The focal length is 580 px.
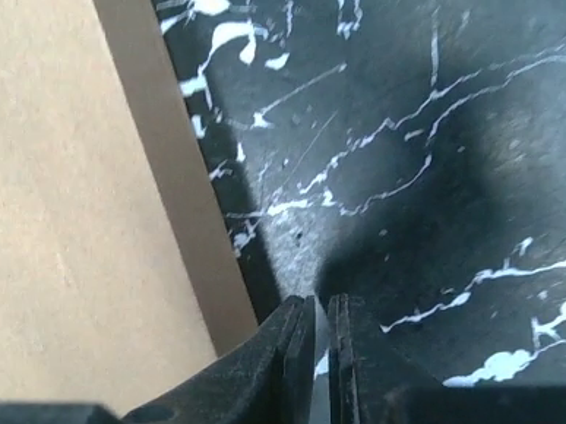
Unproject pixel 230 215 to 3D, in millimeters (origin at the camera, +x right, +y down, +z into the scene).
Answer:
(-15, 1, 167)

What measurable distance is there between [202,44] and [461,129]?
7.2 cm

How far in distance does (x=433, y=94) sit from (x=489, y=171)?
0.025 metres

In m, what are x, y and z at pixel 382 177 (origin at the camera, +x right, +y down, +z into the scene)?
(0.027, -0.009, 0.153)

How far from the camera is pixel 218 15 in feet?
0.514

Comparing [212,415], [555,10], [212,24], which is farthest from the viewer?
[212,24]

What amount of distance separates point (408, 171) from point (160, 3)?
8.0cm

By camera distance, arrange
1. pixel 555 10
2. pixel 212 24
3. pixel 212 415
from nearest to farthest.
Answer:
pixel 212 415
pixel 555 10
pixel 212 24

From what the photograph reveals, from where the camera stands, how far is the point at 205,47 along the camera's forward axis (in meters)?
0.159

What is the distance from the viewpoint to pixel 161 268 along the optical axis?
14.4cm

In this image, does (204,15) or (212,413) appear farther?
(204,15)

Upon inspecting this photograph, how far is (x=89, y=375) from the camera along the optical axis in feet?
0.522

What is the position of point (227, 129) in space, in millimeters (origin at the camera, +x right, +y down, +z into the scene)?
(-15, -23, 162)

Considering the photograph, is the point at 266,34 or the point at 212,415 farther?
the point at 266,34

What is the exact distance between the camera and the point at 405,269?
0.156m

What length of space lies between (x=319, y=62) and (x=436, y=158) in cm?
4.0

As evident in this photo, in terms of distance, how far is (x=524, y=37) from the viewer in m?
0.137

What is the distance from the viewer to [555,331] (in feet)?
0.487

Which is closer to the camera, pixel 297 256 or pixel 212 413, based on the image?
pixel 212 413

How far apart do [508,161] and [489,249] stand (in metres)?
0.024

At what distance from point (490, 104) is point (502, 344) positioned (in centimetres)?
6.6

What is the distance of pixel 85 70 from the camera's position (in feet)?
0.431

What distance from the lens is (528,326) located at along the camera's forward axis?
0.150 metres
